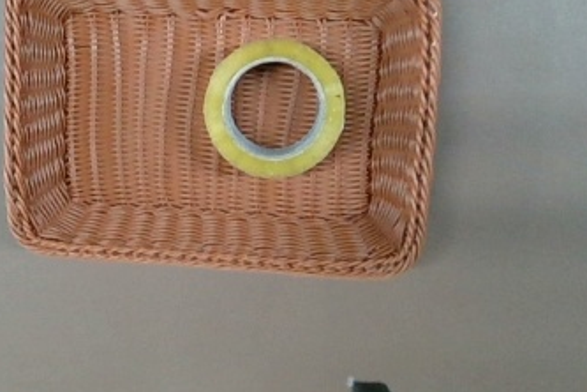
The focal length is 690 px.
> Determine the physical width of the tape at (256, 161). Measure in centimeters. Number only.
11.2
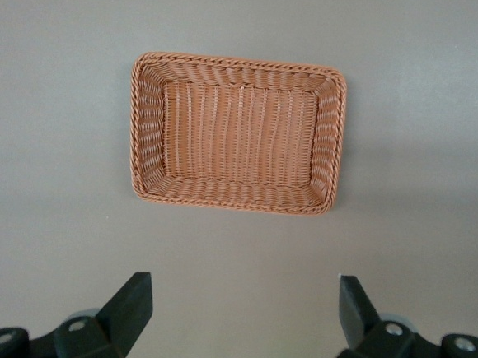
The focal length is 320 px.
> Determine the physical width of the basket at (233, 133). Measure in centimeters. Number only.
24.1
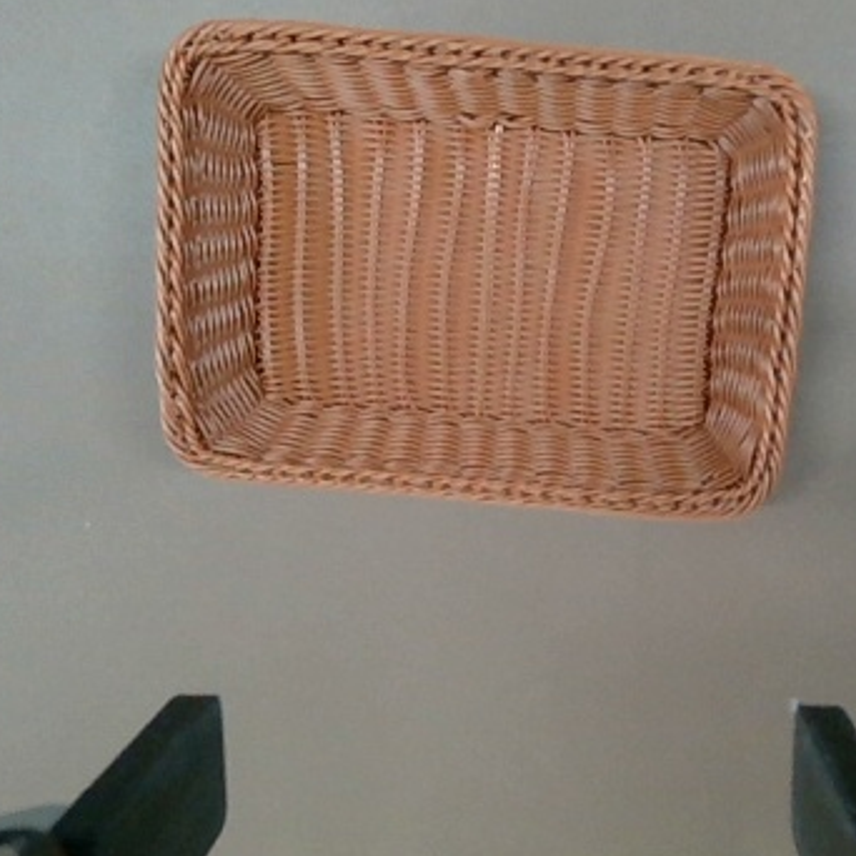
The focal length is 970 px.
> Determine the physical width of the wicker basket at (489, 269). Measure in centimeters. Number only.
24.1
